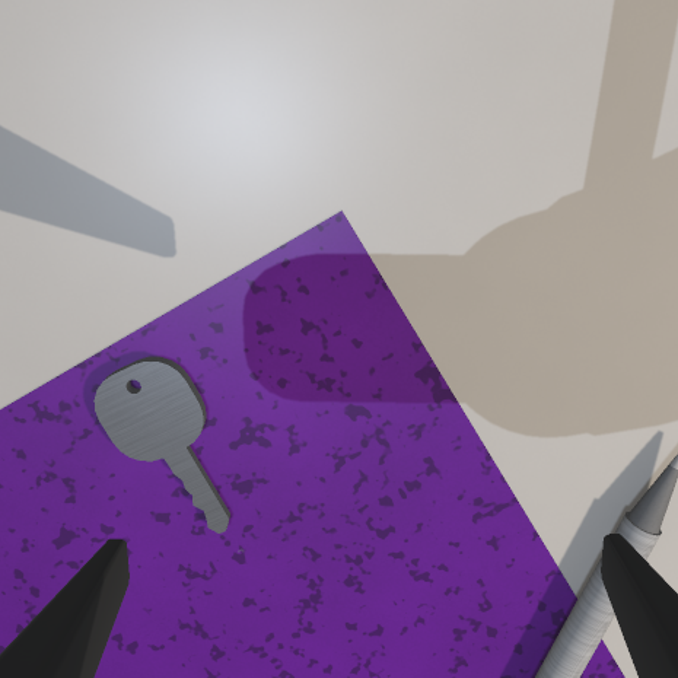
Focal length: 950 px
Q: What do the fingertips have to move, sideways, up/down and forward/back, to reach the pen in millimeters?
A: Right 63 mm, down 64 mm, forward 80 mm.
Q: Is the target, the key, left or right of where the fingers are?
A: Left.
Q: How much more must the gripper move forward for its fingers to be level with the key in millimeters?
A: 91 mm.
